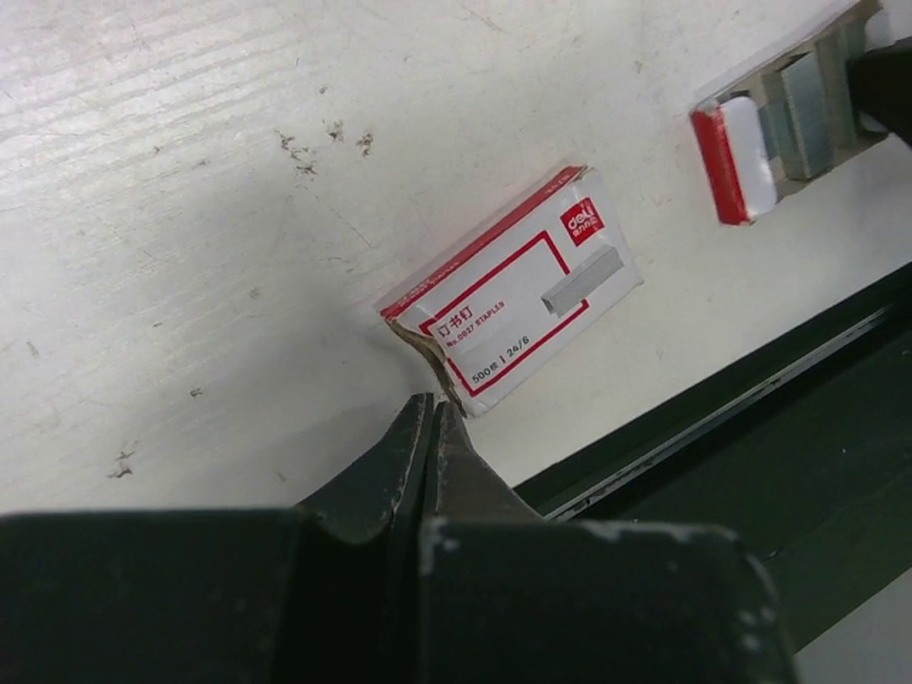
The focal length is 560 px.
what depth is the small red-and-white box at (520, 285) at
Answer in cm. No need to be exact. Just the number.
15
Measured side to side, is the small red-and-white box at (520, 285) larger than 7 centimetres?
nope
